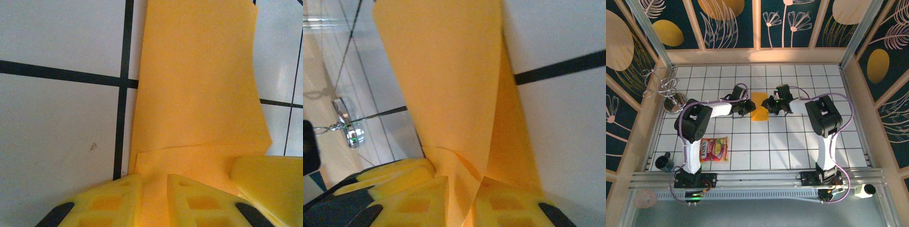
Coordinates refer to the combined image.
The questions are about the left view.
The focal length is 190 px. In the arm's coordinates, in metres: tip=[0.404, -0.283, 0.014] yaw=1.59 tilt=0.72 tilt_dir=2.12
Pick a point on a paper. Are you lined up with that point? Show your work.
Paper: at (199, 85)
Where the gripper would land, going straight down: (148, 179)
Gap right in the image ≈ 0.037 m
Gap up in the image ≈ 0.048 m
Image right, in the arm's axes = (cos(yaw), sin(yaw)) = (cos(1.59), sin(1.59)) = (-0.019, 1.000)
Image up, in the arm's axes = (-sin(yaw), cos(yaw)) = (-1.000, -0.019)
Move = gap right · image right + gap up · image up = 0.037 · (-0.019, 1.000) + 0.048 · (-1.000, -0.019) = (-0.049, 0.036) m
Goal = tip + move = (0.404, -0.283) + (-0.049, 0.036) = (0.355, -0.247) m
Length of the move = √((-0.049)² + 0.036²) = 0.061 m
Lined up (within 0.02 m)? 0.061 ≥ 0.02, so no
